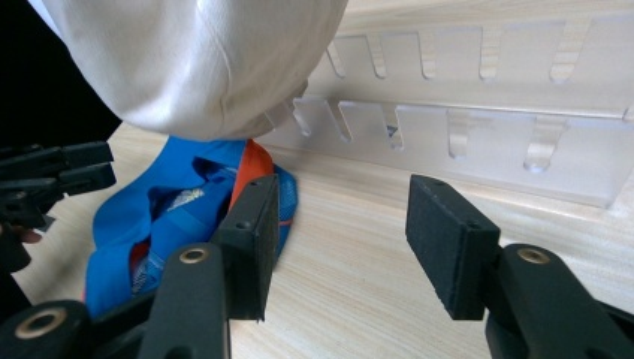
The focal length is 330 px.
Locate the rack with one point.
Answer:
(462, 112)

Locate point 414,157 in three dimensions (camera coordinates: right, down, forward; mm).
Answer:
(67, -15, 222)

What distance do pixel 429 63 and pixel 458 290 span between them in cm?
20.1

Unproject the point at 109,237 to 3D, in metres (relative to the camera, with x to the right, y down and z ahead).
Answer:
(-0.182, 0.051, 0.285)

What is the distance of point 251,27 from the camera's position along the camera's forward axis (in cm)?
14.1

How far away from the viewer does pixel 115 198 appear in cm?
34.5

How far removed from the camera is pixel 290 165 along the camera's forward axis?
292 millimetres

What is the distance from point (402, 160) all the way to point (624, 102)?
0.133m

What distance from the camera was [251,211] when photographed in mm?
81

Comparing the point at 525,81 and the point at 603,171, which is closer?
the point at 603,171

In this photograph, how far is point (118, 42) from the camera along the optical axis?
0.441 ft

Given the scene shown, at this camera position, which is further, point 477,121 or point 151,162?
point 151,162

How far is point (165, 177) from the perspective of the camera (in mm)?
353

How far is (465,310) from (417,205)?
3.1 centimetres

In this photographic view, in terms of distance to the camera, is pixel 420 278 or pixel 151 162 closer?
pixel 420 278

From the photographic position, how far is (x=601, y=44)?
0.169 m

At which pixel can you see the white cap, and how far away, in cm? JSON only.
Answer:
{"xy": [202, 60], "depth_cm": 13.8}

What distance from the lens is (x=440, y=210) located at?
0.081 metres

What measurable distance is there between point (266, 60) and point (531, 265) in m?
0.137

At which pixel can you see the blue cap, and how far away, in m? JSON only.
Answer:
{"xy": [172, 208], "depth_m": 0.271}
